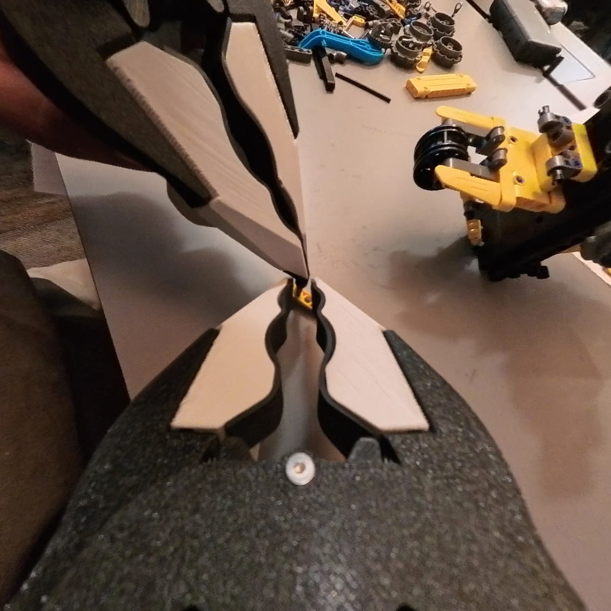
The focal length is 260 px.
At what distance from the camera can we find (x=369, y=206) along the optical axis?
0.216 meters

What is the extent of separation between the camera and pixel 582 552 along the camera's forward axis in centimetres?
14.9

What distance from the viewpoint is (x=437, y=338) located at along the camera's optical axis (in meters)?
0.183

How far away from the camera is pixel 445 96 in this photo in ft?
0.970

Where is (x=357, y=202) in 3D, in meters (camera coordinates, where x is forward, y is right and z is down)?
(0.215, 0.044, -0.087)

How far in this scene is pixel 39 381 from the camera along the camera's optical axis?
115 millimetres

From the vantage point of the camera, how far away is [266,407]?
0.226 ft

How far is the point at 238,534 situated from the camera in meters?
0.043

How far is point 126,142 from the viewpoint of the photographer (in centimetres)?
7.2

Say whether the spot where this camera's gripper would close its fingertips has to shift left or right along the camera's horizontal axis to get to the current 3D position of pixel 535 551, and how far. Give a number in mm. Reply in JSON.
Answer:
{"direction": "right", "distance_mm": 40}

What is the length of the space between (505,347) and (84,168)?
0.329 metres

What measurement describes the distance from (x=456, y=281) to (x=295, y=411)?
0.160m

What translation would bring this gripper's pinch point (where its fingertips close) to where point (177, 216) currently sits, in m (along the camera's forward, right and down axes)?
(0.028, -0.090, -0.048)

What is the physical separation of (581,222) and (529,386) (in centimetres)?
11.1

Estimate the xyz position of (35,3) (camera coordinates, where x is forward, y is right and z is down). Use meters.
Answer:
(0.057, -0.060, -0.067)

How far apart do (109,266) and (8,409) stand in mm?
88

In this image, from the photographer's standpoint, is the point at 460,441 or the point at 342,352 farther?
the point at 342,352

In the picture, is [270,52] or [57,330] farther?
[57,330]

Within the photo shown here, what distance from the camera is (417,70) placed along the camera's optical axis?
0.304 meters

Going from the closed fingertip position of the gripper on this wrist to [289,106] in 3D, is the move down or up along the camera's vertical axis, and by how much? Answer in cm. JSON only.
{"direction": "up", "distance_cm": 7.3}

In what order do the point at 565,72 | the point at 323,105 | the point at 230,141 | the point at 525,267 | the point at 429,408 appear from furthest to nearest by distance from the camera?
1. the point at 565,72
2. the point at 323,105
3. the point at 525,267
4. the point at 230,141
5. the point at 429,408

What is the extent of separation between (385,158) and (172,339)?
23.8cm

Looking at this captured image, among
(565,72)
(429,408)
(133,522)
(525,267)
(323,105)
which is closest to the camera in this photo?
(133,522)

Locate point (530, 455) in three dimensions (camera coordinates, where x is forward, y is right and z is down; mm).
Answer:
(164, 144, 96)

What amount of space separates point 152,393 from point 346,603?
62mm

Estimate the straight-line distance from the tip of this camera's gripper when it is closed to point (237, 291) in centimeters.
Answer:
4.8

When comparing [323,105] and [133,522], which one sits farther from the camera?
[323,105]
